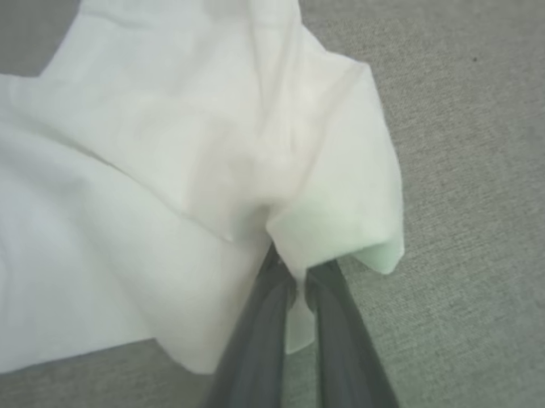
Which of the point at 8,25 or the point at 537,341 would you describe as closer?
the point at 537,341

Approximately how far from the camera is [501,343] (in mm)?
99

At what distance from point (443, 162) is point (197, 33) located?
0.12m

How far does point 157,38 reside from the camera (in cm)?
11.7

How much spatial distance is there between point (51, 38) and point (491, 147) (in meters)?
0.19

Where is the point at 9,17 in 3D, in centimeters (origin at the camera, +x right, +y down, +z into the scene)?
(-11.4, -8.1, 12.0)

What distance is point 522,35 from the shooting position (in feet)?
0.38

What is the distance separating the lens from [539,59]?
112mm

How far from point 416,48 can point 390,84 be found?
0.069 ft

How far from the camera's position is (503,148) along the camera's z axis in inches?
4.29

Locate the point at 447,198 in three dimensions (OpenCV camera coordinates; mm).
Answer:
(71, -2, 109)

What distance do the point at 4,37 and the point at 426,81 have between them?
0.18 m

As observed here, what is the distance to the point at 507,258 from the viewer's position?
10.3 centimetres

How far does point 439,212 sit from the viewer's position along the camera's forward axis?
0.354ft

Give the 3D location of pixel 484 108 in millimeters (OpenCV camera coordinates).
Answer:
(90, -41, 112)

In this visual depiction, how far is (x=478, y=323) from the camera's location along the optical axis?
100 mm

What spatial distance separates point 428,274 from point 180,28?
142 mm

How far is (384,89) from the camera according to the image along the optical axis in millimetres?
117
